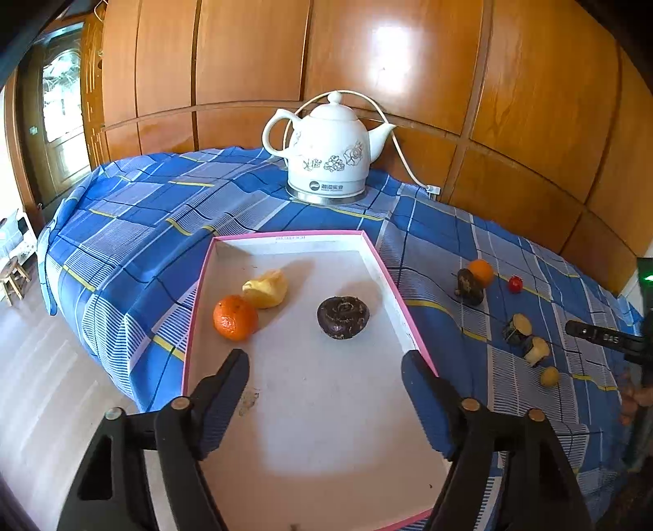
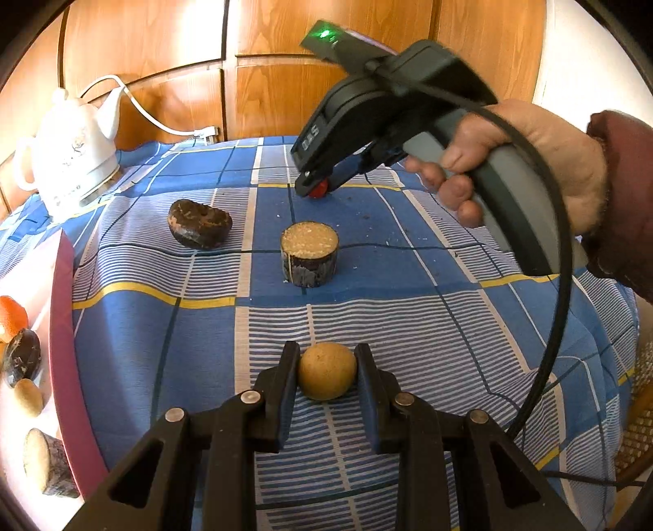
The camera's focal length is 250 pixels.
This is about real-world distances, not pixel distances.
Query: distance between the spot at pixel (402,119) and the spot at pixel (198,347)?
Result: 156 millimetres
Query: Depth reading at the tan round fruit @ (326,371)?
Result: 98 millimetres
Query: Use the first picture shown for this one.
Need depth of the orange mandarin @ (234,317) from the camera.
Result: 192 millimetres
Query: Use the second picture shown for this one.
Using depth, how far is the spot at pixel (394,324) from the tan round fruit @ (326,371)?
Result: 60 millimetres
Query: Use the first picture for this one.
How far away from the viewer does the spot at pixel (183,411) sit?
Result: 63 millimetres
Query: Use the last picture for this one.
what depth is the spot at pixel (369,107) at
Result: 96 millimetres
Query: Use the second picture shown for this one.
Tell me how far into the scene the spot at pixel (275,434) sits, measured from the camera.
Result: 63 millimetres
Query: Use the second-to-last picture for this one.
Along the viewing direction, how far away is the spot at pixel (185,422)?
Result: 60 millimetres
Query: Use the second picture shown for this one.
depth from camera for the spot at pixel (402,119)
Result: 100 millimetres
